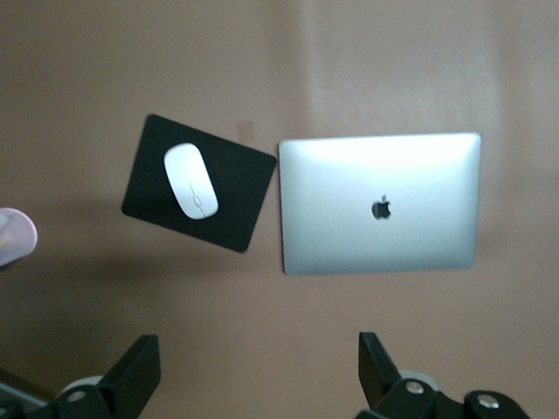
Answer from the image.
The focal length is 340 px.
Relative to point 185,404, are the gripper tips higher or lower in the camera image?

Higher.

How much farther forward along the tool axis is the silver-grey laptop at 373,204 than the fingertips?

358 millimetres.

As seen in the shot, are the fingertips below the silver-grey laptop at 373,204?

Yes.

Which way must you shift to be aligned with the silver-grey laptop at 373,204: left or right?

Right.

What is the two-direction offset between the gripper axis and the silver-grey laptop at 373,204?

Right 149 millimetres, then up 44 millimetres.

